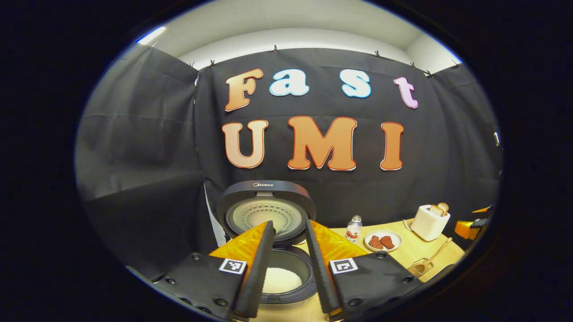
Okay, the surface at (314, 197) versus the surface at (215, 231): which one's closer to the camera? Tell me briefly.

the surface at (314, 197)

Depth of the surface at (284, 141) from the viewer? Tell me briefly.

775mm or so.

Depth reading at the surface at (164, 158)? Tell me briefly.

Estimated at 622mm.

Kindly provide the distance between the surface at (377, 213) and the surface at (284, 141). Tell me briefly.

It's about 738mm.

